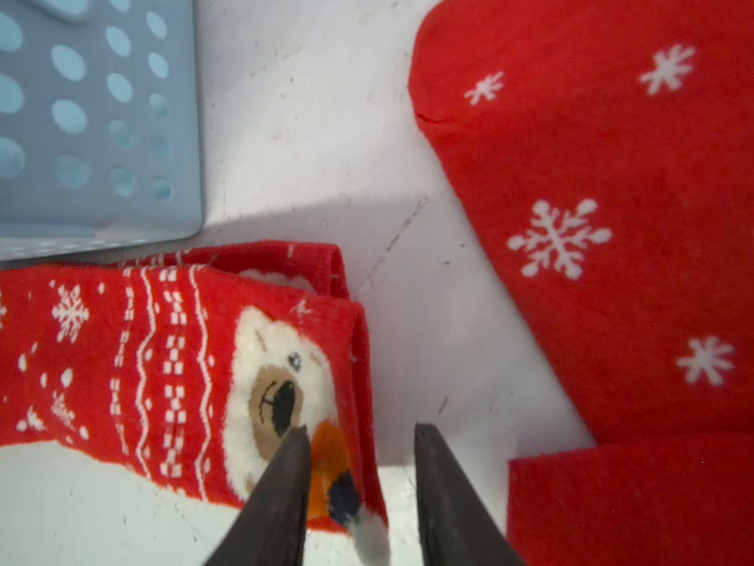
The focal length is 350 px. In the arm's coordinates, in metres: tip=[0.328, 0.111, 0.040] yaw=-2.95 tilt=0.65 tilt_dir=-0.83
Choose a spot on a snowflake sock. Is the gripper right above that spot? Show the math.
Snowflake sock: at (645, 138)
Spot straight below the gripper: (360, 447)
Error right in the image ≈ 0.072 m
Error up in the image ≈ 0.077 m
Image right, in the arm's axes = (cos(yaw), sin(yaw)) = (cos(-2.95), sin(-2.95)) = (-0.982, -0.190)
Image up, in the arm's axes = (-sin(yaw), cos(yaw)) = (0.190, -0.982)
Move = error right × image right + error up × image up = 0.072 × (-0.982, -0.190) + 0.077 × (0.190, -0.982) = (-0.056, -0.089) m
Goal = tip + move = (0.328, 0.111) + (-0.056, -0.089) = (0.272, 0.022) m
Length of the move = √((-0.056)² + (-0.089)²) = 0.105 m
Lined up (within 0.02 m)? 0.105 ≥ 0.02, so no
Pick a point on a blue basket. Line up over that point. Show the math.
Blue basket: at (32, 151)
Spot straight below the gripper: (360, 447)
Error right in the image ≈ -0.075 m
Error up in the image ≈ 0.072 m
Image right, in the arm's axes = (cos(yaw), sin(yaw)) = (cos(-2.95), sin(-2.95)) = (-0.982, -0.190)
Image up, in the arm's axes = (-sin(yaw), cos(yaw)) = (0.190, -0.982)
Move = error right × image right + error up × image up = -0.075 × (-0.982, -0.190) + 0.072 × (0.190, -0.982) = (0.087, -0.056) m
Goal = tip + move = (0.328, 0.111) + (0.087, -0.056) = (0.415, 0.055) m
Length of the move = √(0.087² + (-0.056)²) = 0.103 m
Lined up to begin with (within 0.02 m)? 0.103 ≥ 0.02, so no
